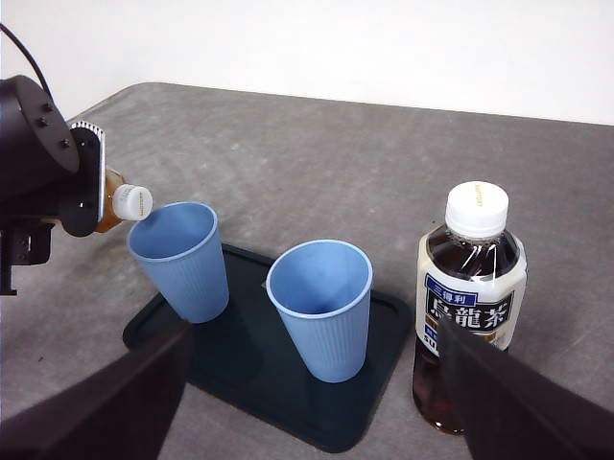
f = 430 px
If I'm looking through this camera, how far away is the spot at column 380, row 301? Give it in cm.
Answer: 44.1 cm
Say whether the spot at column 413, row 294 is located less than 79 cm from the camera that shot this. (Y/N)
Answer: Y
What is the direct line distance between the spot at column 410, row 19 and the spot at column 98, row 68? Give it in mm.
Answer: 738 mm
